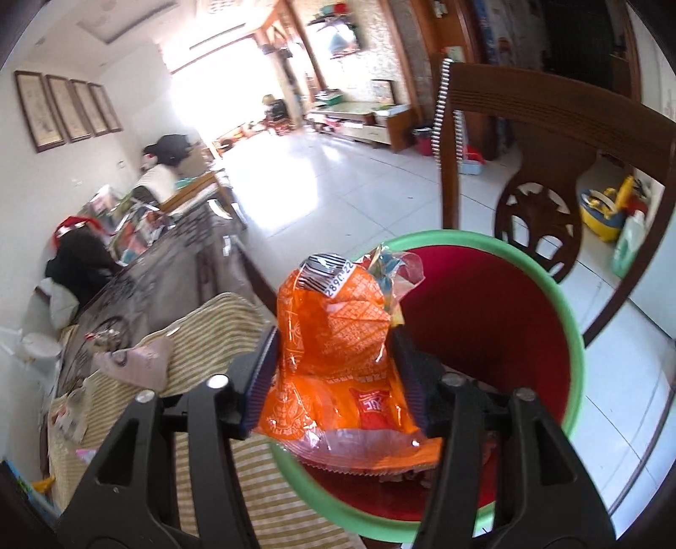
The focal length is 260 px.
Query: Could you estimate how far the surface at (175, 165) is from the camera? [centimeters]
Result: 265.1cm.
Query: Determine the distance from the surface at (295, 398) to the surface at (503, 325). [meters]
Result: 0.219m.
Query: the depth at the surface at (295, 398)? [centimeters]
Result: 9.6cm.
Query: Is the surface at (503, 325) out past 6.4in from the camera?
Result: Yes.
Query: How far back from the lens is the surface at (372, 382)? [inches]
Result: 3.9in.
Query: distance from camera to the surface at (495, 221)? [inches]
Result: 14.8in.
